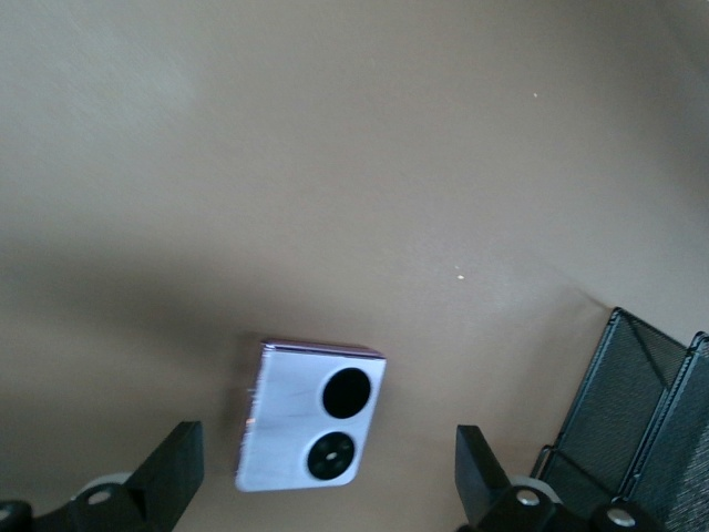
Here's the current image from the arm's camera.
Tell me how far the end effector's fingertips are from the square lavender phone at <316, 390>.
=> 0.071 metres
